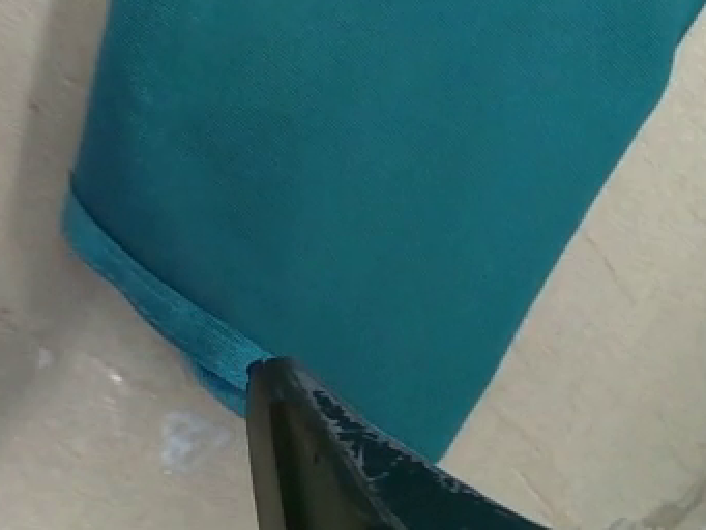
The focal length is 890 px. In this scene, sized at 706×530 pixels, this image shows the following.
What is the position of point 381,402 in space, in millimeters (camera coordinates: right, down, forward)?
(6, 33, 221)

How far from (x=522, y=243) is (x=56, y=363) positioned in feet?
0.373

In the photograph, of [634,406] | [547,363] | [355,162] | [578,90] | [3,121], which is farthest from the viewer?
[634,406]

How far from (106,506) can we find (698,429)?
177mm

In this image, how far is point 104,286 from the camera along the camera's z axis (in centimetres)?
18.2

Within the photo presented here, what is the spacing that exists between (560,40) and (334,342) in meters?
0.083

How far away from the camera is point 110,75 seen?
6.29 inches

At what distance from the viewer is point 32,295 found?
0.174m

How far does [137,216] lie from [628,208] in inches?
5.17

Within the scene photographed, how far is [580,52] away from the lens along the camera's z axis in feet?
0.692

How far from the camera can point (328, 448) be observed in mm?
110

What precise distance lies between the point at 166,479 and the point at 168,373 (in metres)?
0.028

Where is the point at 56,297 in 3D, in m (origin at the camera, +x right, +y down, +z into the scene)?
(-0.061, 0.007, 0.177)

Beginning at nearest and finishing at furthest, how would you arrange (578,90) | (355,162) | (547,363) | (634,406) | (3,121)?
(3,121)
(355,162)
(578,90)
(547,363)
(634,406)

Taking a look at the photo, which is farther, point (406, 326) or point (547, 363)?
point (547, 363)

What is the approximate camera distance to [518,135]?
0.694ft

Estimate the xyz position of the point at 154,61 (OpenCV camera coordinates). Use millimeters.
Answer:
(-37, -38, 161)

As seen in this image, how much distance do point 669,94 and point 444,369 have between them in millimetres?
87

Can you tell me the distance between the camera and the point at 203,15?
0.531 feet

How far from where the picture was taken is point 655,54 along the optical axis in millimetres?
223

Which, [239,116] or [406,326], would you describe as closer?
[239,116]

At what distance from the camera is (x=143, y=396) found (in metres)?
0.195

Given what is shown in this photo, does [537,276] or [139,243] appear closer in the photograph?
[139,243]
